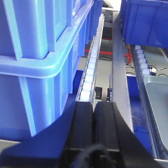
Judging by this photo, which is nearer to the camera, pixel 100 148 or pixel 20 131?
pixel 100 148

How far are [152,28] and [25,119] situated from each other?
0.536 m

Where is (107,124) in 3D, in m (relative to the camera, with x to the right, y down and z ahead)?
(0.012, 0.021, 0.089)

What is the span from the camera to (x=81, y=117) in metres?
0.095

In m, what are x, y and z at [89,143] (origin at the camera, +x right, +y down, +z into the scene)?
(0.002, 0.026, 0.077)

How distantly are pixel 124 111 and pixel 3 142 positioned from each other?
0.236m

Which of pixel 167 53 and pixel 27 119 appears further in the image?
pixel 167 53

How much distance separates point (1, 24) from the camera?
190mm

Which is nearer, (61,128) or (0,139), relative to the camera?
(61,128)

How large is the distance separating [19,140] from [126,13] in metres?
0.538

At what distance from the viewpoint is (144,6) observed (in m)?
0.568

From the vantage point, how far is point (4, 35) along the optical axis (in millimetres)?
197

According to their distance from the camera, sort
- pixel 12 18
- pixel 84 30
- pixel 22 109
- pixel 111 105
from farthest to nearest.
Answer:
1. pixel 84 30
2. pixel 22 109
3. pixel 12 18
4. pixel 111 105

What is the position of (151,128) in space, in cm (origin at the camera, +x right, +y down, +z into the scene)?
(13.8, 9.2, 35.4)

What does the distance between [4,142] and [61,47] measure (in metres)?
0.195

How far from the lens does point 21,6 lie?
0.178m

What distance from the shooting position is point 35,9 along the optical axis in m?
0.183

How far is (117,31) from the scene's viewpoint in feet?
2.550

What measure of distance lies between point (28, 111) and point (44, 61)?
9.0 cm

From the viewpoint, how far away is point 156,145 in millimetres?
321

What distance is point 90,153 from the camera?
7.3 cm

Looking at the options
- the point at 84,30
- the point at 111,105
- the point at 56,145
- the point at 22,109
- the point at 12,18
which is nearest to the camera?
the point at 56,145

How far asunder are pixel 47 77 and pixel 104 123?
13.2 centimetres
